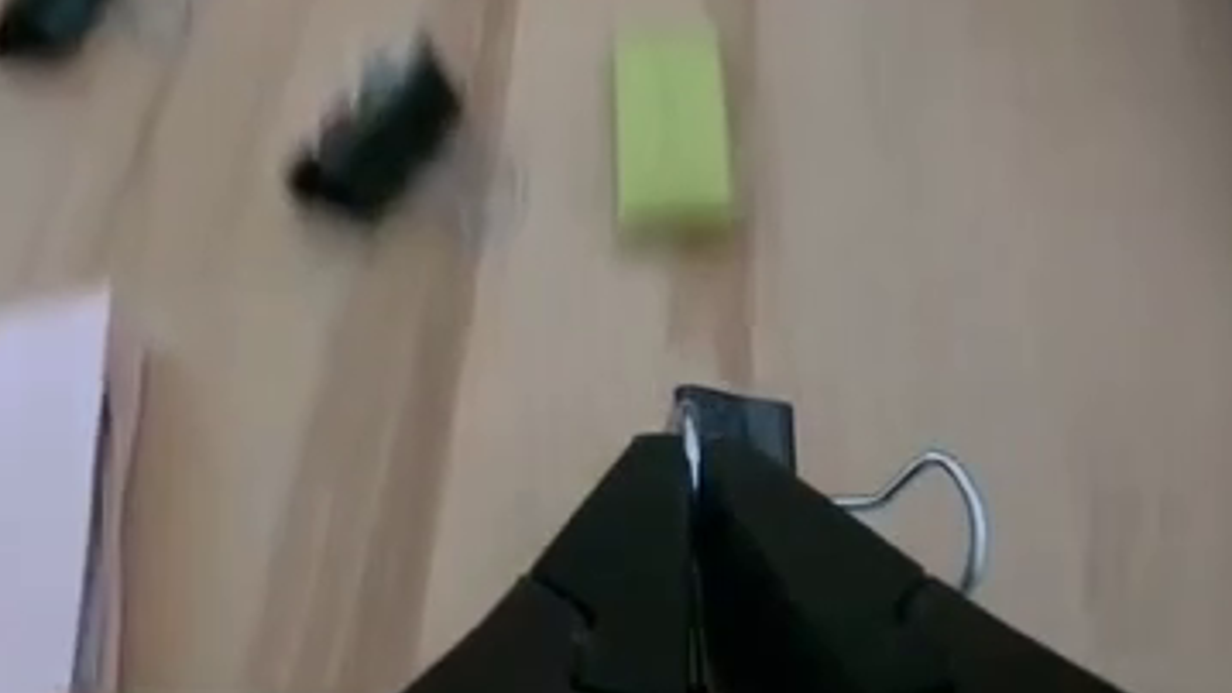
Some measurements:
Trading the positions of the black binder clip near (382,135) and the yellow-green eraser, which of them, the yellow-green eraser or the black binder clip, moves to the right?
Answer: The black binder clip.
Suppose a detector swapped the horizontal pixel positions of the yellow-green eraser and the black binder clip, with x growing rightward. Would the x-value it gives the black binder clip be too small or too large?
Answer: Too large.
